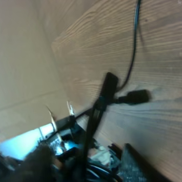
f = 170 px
Could you work out the distance between the plug at (x=133, y=97) and pixel (x=40, y=15)? [cm]
Answer: That's roughly 66.2 cm.
distance from camera to the plug at (x=133, y=97)? [cm]
Answer: Maybe 31.6 cm.
Less than 130 cm between the lens and pixel (x=34, y=72)?
Answer: Yes.
